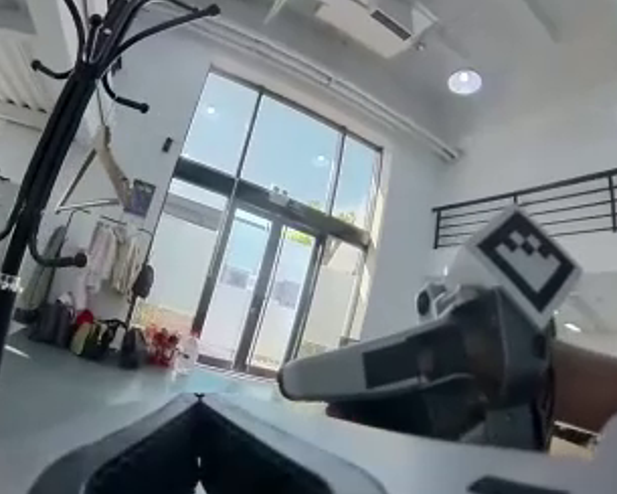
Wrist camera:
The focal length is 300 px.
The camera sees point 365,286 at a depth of 16.5 feet.
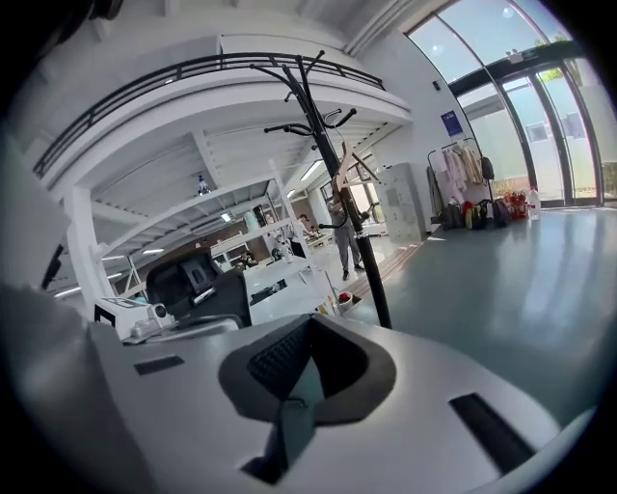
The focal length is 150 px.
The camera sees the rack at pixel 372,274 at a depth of 1.7 feet.
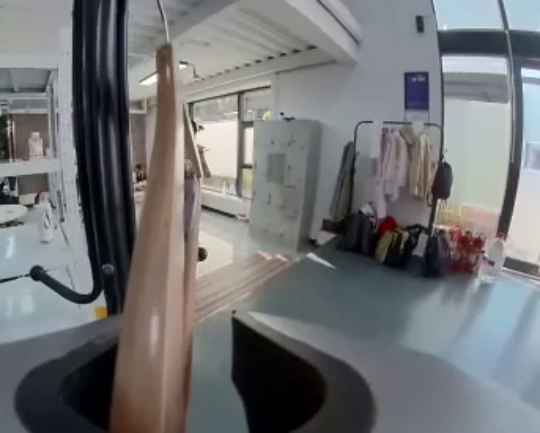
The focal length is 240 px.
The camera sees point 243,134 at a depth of 15.0 feet.
